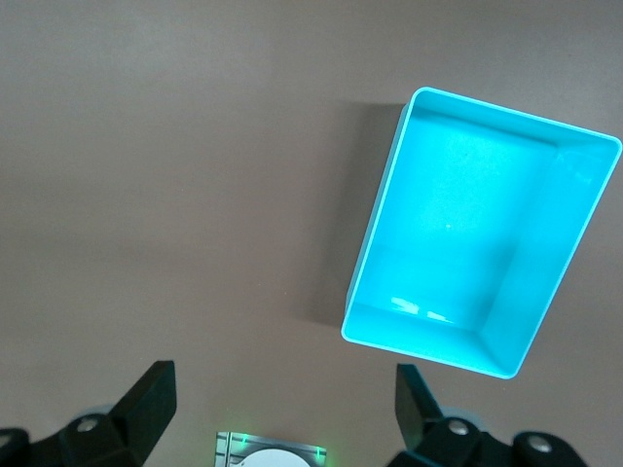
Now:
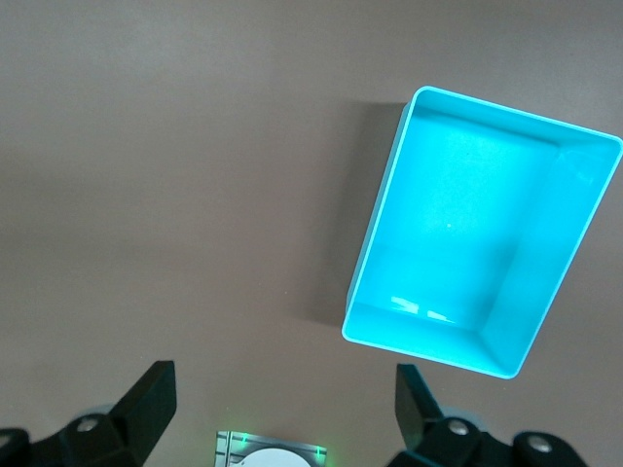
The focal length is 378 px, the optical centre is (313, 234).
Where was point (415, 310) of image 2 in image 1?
[414, 311]
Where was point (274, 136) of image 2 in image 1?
[274, 137]
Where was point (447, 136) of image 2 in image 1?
[446, 137]
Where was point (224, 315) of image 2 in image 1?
[223, 316]
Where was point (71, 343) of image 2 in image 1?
[71, 344]
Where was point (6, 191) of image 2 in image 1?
[6, 192]
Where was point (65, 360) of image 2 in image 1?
[65, 361]
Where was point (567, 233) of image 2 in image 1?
[565, 234]
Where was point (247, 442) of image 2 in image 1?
[247, 442]
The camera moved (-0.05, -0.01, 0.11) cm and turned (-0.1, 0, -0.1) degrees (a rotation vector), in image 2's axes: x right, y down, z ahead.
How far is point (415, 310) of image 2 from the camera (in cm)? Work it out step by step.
Match in image 1: (414, 311)
Lens distortion: small
Without the rotation = (414, 311) rotated by (0.1, 0, 0.1) degrees = (414, 310)
Parallax in x = 414 − 415 = -1 px, too small to triangulate
Estimated depth ≈ 57.7 cm
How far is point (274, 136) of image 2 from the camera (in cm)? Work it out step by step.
Match in image 1: (274, 137)
Lens distortion: small
Without the rotation = (274, 137) rotated by (0.1, 0, 0.1) degrees = (274, 136)
Parallax in x = 274 − 274 = 0 px, too small to triangulate
Estimated depth ≈ 51.7 cm
